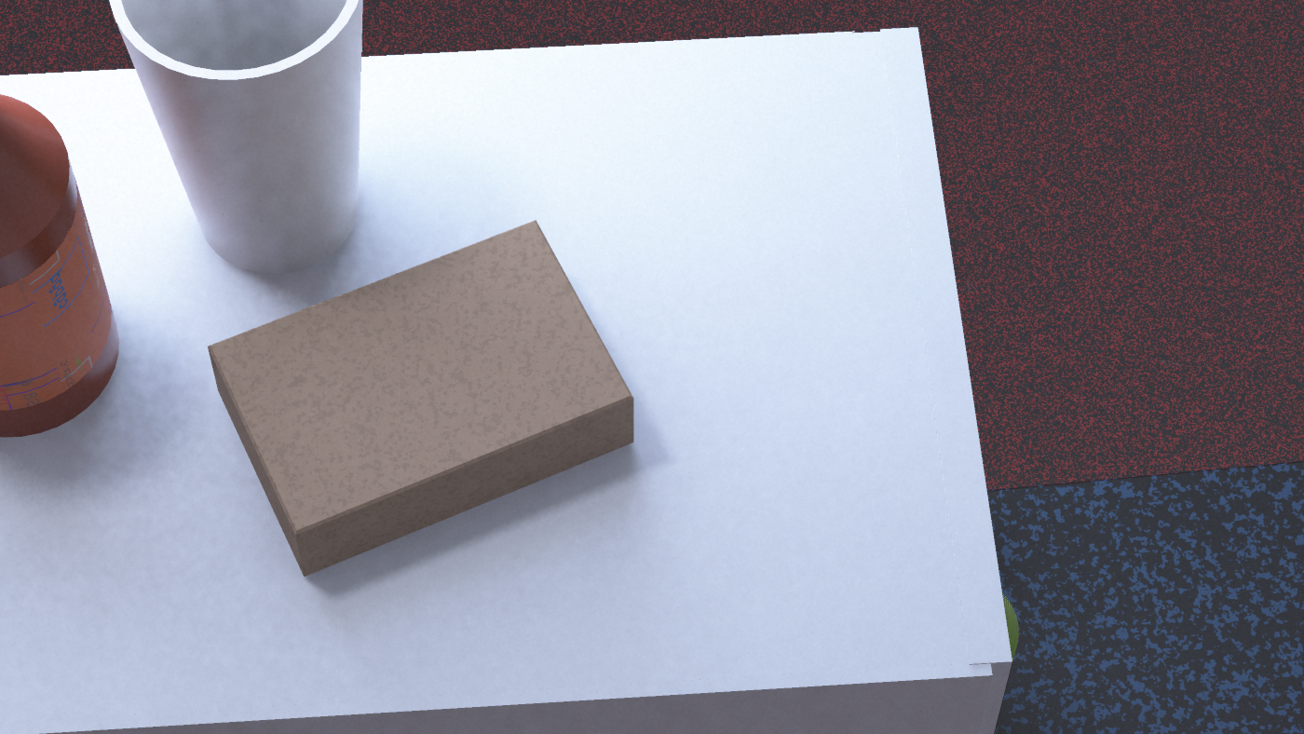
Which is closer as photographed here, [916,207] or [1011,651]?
[916,207]

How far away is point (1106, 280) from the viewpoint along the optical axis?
2.502m

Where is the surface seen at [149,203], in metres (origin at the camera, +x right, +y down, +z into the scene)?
(-0.150, -0.049, 0.860)

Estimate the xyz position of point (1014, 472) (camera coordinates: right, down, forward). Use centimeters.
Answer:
(30.2, 8.8, 240.2)

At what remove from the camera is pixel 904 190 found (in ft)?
2.832

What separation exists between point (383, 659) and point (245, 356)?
0.307 feet

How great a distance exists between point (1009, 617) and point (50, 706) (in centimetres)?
67.7

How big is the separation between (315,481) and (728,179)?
16.6cm

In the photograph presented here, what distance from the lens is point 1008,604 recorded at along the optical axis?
1.373 meters

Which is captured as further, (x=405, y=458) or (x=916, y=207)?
(x=916, y=207)

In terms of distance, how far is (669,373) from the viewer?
830 mm

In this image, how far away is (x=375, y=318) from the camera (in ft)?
2.652

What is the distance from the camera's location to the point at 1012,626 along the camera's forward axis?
1.367 meters

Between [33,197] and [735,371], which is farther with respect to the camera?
[735,371]

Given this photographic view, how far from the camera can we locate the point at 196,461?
814 mm

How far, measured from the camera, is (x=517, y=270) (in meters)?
0.817

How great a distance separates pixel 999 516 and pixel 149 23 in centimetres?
83.1
